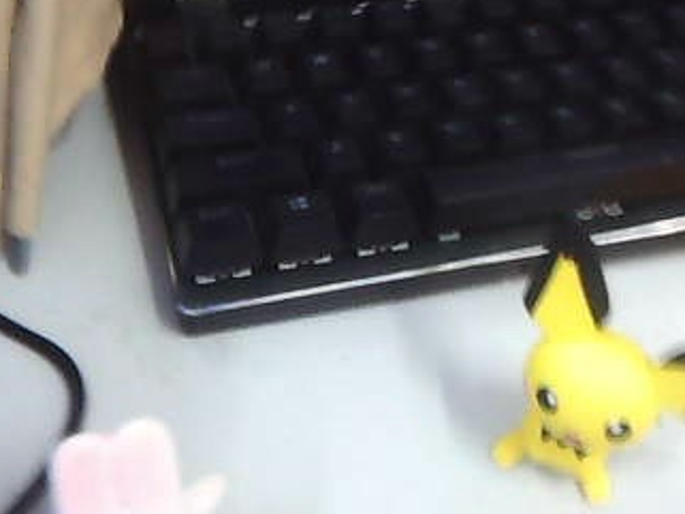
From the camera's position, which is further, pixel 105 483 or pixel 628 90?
pixel 628 90

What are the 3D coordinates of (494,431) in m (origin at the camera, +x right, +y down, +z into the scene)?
(0.041, 0.048, 0.265)

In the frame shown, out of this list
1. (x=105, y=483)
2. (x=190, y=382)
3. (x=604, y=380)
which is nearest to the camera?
(x=105, y=483)

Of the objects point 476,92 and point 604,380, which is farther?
point 476,92

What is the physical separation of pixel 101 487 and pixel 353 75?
0.549 ft

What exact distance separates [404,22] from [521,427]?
0.138 meters

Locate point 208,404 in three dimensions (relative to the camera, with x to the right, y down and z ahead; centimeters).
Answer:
(-3.6, 3.9, 26.3)

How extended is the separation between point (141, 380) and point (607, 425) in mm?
123

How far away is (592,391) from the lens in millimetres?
223

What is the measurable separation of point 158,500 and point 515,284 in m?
0.155

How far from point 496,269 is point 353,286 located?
0.154ft

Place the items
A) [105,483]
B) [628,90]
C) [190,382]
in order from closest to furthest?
1. [105,483]
2. [190,382]
3. [628,90]

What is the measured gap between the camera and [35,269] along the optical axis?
28.7 centimetres

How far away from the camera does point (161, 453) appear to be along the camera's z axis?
0.179 metres

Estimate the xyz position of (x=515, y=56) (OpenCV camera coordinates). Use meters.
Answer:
(0.057, -0.066, 0.316)

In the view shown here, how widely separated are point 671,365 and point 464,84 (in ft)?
0.382

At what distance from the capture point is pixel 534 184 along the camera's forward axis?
0.923 ft

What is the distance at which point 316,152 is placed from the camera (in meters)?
0.282

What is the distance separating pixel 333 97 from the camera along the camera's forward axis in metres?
0.295

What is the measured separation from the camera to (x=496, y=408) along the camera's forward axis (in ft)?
0.886

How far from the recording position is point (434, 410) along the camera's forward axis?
0.878 ft

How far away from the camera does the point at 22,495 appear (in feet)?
0.789

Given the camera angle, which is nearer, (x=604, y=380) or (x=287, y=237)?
(x=604, y=380)
